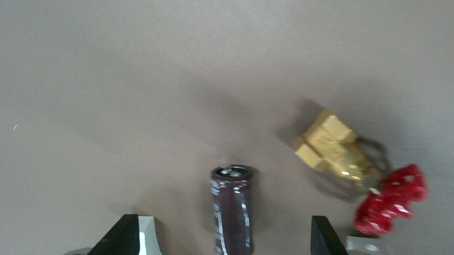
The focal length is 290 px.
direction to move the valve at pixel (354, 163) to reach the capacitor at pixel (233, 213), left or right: left
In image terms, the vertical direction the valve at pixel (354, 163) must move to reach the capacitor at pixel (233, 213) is down.
